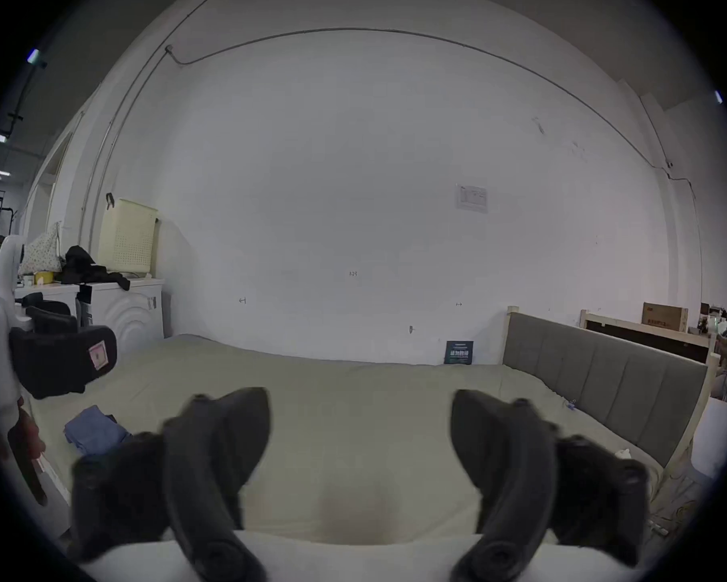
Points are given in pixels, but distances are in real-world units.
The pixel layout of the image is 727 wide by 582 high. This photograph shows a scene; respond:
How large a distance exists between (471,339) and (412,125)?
4.483ft

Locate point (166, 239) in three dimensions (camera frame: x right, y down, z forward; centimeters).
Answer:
(-141.3, -36.6, 121.0)

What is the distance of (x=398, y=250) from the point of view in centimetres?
121.0

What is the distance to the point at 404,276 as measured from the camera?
1.215 meters

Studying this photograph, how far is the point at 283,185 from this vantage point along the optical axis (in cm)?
119.3

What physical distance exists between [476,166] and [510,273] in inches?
27.71

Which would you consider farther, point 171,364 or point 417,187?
point 417,187

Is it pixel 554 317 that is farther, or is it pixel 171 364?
pixel 554 317

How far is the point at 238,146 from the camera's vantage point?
1.178m

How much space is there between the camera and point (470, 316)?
1223mm

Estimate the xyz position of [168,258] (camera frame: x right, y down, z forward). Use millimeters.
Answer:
(-1375, -223, 1216)

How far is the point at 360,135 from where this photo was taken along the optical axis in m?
1.178

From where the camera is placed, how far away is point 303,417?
61.5 centimetres

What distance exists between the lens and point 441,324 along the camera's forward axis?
4.021 feet

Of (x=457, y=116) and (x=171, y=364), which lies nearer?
(x=171, y=364)

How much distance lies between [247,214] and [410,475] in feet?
4.690

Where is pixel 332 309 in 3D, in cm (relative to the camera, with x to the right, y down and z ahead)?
(-16.5, 9.7, 121.9)

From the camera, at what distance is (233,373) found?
816 mm

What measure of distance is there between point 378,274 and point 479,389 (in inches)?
29.95

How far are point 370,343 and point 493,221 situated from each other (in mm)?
1032

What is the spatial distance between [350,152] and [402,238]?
60.3 centimetres
